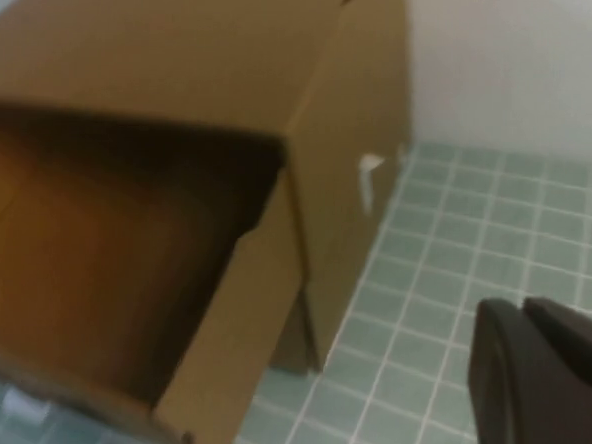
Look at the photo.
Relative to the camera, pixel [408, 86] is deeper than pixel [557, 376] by 0.62 m.
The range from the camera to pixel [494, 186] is 0.69 m.
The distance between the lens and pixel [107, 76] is 0.41 m.
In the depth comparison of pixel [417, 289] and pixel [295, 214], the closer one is pixel [295, 214].
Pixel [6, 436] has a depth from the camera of 0.53 m.
